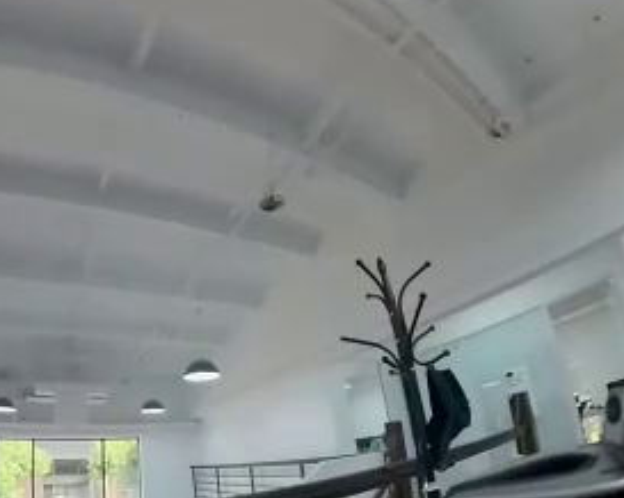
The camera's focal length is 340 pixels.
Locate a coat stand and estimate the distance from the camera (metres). (405,368), 1.06 meters
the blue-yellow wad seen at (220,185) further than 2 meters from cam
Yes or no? not in view
